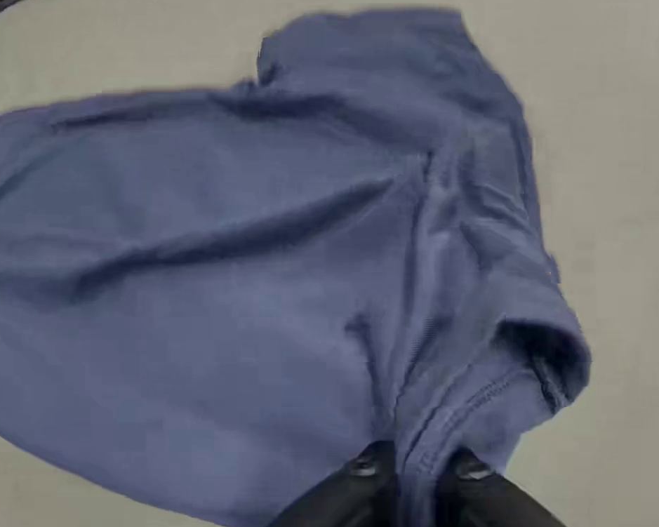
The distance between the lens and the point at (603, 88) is 267mm.
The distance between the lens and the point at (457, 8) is 362mm.
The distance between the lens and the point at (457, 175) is 216mm.
